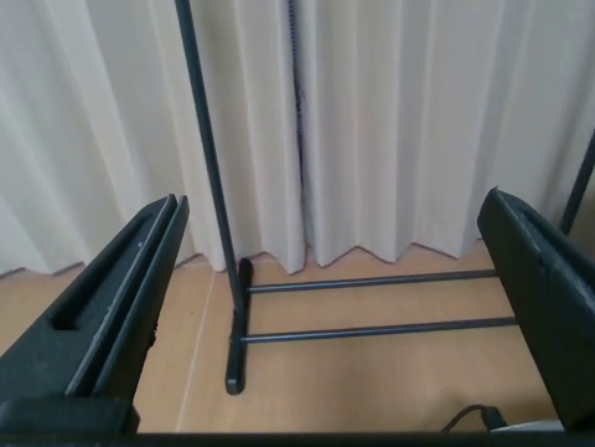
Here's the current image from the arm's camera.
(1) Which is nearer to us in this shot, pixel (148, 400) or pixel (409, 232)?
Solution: Pixel (148, 400)
